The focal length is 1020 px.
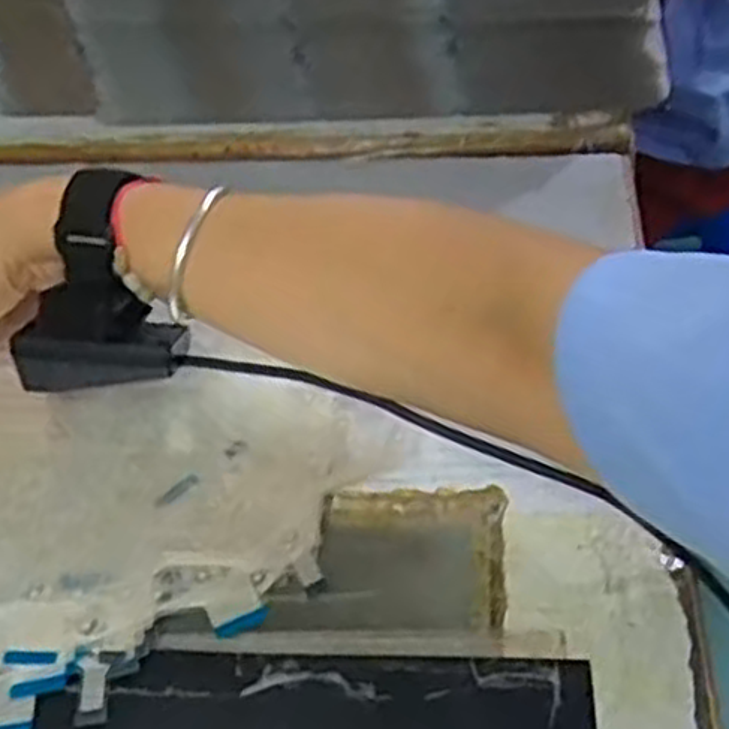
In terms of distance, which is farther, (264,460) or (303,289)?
(264,460)

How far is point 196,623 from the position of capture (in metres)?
0.409

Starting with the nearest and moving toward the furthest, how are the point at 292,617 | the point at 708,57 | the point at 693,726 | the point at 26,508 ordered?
the point at 693,726
the point at 292,617
the point at 26,508
the point at 708,57

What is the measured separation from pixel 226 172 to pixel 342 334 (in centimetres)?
26.2

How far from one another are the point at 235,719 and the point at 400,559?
0.299ft

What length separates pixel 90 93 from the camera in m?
0.658

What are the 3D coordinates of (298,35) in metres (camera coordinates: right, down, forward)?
(-0.039, -0.199, 0.611)

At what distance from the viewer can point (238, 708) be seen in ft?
1.254

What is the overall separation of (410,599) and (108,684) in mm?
119

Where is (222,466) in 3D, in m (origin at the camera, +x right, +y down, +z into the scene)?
(-0.062, 0.044, 0.452)

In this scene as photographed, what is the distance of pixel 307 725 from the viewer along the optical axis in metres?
0.374

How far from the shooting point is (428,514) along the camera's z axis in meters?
0.440

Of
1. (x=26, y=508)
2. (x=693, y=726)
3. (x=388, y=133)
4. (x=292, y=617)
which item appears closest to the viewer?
(x=693, y=726)

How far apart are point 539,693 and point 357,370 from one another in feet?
0.455

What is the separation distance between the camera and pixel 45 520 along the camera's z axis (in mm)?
445

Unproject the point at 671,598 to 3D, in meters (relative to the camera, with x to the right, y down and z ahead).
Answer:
(0.120, 0.091, 0.395)

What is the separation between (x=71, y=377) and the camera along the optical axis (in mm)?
453

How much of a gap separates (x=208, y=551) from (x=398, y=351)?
4.72 inches

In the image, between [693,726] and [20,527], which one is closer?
[693,726]

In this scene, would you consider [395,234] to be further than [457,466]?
No

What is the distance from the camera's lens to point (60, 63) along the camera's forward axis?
0.654 metres

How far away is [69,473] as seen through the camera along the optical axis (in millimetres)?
460

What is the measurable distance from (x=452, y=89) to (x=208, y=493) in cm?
30.6
